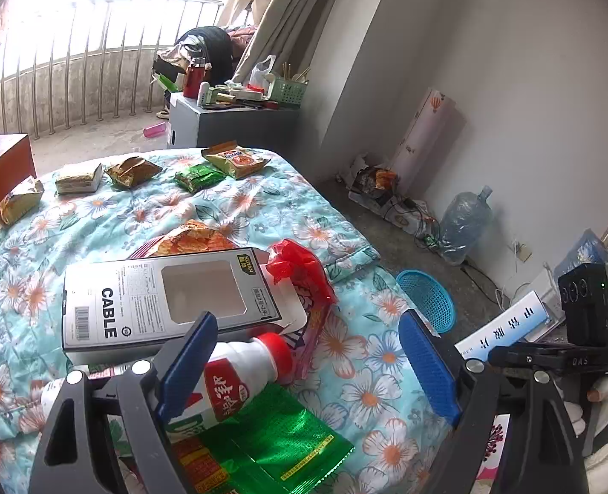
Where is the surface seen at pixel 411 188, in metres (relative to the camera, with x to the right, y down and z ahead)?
(0.742, -0.409, 1.674)

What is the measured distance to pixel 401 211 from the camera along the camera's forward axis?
143.5 cm

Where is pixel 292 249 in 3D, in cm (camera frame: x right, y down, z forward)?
(-1.2, 0.3, 27.4)

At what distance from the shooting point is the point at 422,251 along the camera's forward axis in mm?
1391

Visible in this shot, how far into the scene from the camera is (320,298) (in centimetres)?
28.6

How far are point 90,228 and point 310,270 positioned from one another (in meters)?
0.28

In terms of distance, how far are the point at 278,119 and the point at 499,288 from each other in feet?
5.69

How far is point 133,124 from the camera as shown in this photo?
151.3 cm

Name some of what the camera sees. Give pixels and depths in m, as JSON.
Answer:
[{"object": "small white bottle", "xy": [240, 375], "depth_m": 0.162}, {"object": "green wrapper", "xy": [274, 452], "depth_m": 0.156}]

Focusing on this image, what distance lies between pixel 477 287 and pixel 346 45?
5.090 ft

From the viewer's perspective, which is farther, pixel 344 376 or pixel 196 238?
pixel 196 238

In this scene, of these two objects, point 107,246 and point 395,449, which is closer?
point 395,449

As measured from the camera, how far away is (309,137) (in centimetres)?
139.5

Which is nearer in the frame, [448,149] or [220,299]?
[220,299]

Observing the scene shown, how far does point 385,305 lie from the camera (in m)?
0.33

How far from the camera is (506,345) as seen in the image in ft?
0.55

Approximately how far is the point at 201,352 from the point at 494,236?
1.79 m

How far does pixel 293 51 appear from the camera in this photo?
3.955 ft
